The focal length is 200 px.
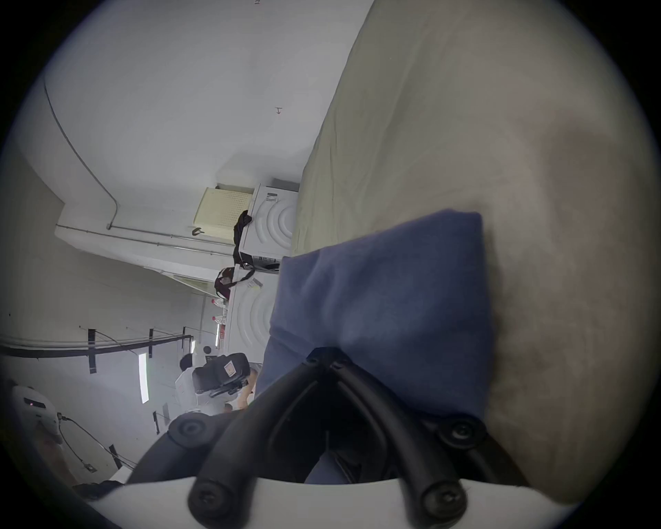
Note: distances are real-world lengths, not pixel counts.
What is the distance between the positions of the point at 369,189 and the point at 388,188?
0.032 m

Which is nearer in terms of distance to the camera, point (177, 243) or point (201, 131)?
point (201, 131)

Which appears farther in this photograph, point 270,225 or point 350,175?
point 270,225

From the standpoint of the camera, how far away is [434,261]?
71mm

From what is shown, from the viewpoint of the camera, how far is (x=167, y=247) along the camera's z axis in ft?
5.687

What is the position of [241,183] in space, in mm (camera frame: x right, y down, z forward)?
(-767, -705, 1480)

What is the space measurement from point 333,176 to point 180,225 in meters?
2.374

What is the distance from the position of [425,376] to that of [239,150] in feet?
4.981

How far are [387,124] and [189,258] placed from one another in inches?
91.41

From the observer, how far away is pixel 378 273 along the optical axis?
9.5 cm

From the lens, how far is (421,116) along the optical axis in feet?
0.294

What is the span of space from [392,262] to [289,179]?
1555 millimetres

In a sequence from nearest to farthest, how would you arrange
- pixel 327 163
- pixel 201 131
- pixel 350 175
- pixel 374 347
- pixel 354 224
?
pixel 374 347 → pixel 354 224 → pixel 350 175 → pixel 327 163 → pixel 201 131

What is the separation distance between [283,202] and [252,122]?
603mm

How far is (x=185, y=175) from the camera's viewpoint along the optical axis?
51.47 inches

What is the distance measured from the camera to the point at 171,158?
42.84 inches

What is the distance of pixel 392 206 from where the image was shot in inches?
4.69

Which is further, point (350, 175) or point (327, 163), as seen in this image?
point (327, 163)

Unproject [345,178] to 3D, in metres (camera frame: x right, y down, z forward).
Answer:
(0.019, -0.108, 0.231)

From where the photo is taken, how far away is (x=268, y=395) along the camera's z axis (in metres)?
0.060

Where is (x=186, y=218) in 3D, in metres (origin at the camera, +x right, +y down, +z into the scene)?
(-1.718, -0.554, 1.882)

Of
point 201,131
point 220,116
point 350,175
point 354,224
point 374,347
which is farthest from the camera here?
point 201,131

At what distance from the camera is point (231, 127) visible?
0.925 metres
